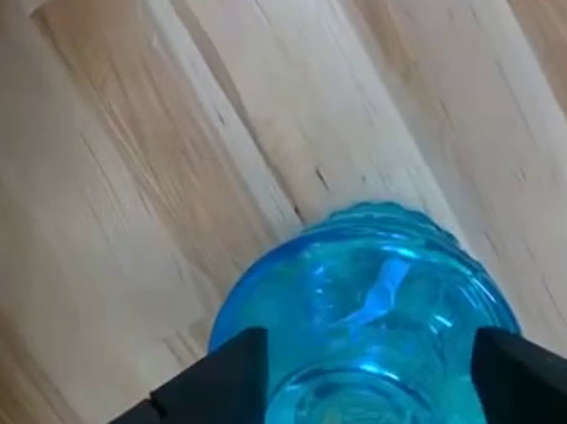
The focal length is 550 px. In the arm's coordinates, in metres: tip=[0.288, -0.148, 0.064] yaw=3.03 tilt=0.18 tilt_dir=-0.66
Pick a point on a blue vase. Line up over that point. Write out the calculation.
Blue vase: pixel (369, 295)
Where the gripper would land: (386, 347)
Error right in the image ~ -0.004 m
Error up in the image ~ 0.009 m
Image right, in the arm's axes = (cos(yaw), sin(yaw)) = (cos(3.03), sin(3.03)) = (-0.994, 0.111)
Image up, in the arm's axes = (-sin(yaw), cos(yaw)) = (-0.111, -0.994)
Move = error right * image right + error up * image up = -0.004 * (-0.994, 0.111) + 0.009 * (-0.111, -0.994) = (0.003, -0.009) m
Target = tip + move = (0.288, -0.148) + (0.003, -0.009) = (0.291, -0.157) m
Length of the move = sqrt(0.003**2 + (-0.009)**2) = 0.009 m
Lined up already (within 0.02 m)? 0.009 < 0.02, so yes
